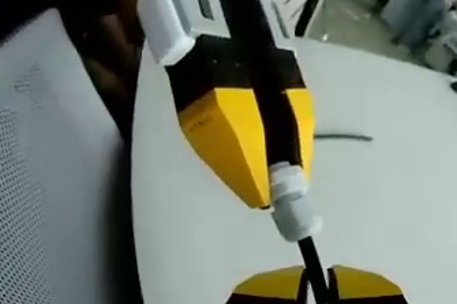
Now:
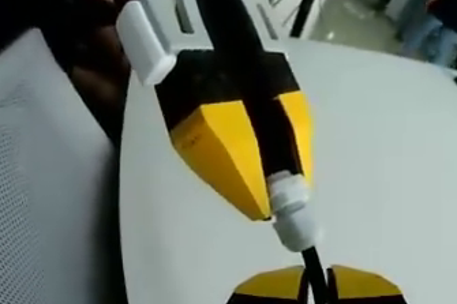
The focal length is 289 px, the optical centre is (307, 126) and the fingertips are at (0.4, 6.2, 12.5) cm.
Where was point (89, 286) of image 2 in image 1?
[99, 281]
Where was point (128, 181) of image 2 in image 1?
[140, 176]
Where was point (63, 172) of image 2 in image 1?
[73, 162]
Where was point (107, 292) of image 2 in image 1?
[116, 287]
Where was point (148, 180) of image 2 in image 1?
[160, 173]
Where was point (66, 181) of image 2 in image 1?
[76, 172]
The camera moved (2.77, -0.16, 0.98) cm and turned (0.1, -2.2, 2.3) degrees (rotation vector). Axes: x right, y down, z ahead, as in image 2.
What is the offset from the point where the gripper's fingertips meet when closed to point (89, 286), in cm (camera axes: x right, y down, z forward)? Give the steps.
Same point in image 1: (99, 281)
Lens distortion: too large to triangulate
Depth ≈ 17.8 cm
Right of the camera ≈ -20.2 cm
Down from the camera ≈ 14.8 cm
From the fingertips = (right, down, depth) − fingertips = (-20.2, 14.8, 17.8) − (0.4, 6.2, 12.5) = (-20.6, 8.6, 5.3) cm
Would closing now pinch that exact spot? no
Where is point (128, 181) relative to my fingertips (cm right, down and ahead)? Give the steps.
Same point in image 1: (140, 176)
Lens distortion: too large to triangulate
Depth ≈ 27.0 cm
Right of the camera ≈ -19.7 cm
Down from the camera ≈ 6.1 cm
From the fingertips = (right, down, depth) − fingertips = (-19.7, 6.1, 27.0) − (0.4, 6.2, 12.5) = (-20.1, -0.1, 14.5) cm
Would closing now pinch that exact spot? no
